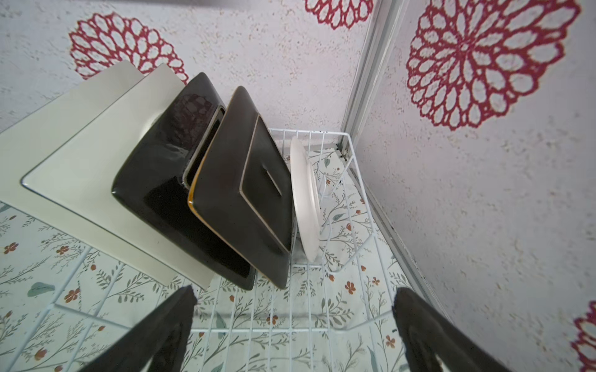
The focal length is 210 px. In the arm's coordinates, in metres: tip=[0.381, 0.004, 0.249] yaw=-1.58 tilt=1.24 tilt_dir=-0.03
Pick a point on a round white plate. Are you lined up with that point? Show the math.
Round white plate: at (305, 199)
Where the gripper would land if lowered straight down: (283, 362)
Offset right in the image ~ 0.019 m
Offset up in the image ~ 0.130 m
Image right, in the arm's axes = (cos(yaw), sin(yaw)) = (cos(-1.58), sin(-1.58)) = (-0.009, -1.000)
Image up, in the arm's axes = (-sin(yaw), cos(yaw)) = (1.000, -0.009)
Move = offset right * image right + offset up * image up = 0.019 * (-0.009, -1.000) + 0.130 * (1.000, -0.009) = (0.130, -0.020) m
New position = tip + move = (0.381, 0.004) + (0.130, -0.020) = (0.511, -0.016) m
Distance to move = sqrt(0.130**2 + (-0.020)**2) = 0.132 m
Lined up (within 0.02 m)? 0.132 >= 0.02, so no
